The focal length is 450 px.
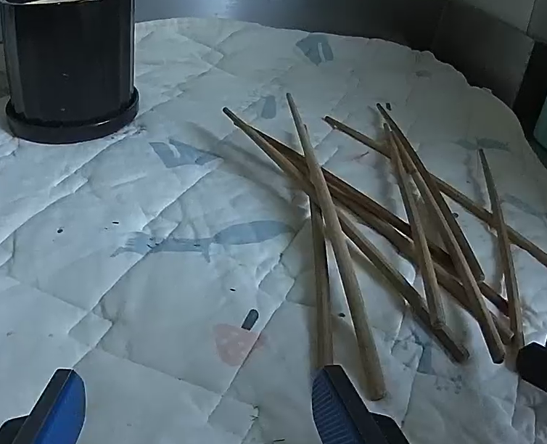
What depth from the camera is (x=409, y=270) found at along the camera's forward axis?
10.21 inches

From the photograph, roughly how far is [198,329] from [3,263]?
0.113m

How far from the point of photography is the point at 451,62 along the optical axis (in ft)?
2.057

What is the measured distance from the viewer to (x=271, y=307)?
0.220 meters

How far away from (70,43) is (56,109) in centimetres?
5.4

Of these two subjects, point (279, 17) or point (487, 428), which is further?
point (279, 17)

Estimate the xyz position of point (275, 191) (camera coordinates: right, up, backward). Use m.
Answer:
(0.001, 0.020, -0.298)

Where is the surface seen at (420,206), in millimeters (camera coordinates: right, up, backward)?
(107, 12, -313)

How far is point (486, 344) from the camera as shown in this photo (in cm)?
21.0

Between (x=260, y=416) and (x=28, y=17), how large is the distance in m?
0.283

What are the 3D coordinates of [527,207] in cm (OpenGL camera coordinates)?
(22.6, 1.6, -34.8)

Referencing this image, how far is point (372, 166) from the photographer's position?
0.349 meters

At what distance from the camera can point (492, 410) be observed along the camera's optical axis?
191 mm

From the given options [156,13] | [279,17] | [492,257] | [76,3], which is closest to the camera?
[76,3]

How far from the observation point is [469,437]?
0.579 ft

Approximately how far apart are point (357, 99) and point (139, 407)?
375 mm

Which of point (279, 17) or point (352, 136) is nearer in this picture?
point (352, 136)

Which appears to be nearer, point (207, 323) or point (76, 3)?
point (207, 323)

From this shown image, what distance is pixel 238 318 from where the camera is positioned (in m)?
0.210

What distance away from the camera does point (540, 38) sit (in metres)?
0.516

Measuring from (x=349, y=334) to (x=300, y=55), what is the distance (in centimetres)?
35.6

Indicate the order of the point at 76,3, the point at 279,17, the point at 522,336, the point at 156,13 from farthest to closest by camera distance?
the point at 279,17, the point at 156,13, the point at 76,3, the point at 522,336

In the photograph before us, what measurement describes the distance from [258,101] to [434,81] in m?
0.252
